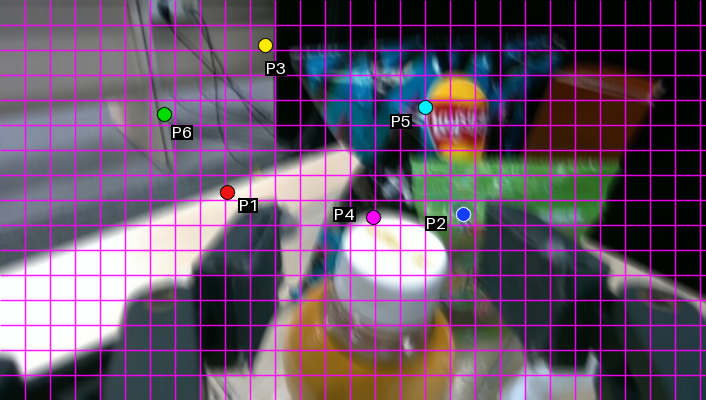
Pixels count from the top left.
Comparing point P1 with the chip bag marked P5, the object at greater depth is point P1.
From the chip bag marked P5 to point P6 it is 57.3 in.
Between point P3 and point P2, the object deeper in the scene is point P3.
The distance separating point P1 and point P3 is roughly 53.0 in.
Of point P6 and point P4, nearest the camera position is point P4.
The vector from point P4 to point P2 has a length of 3.2 in.
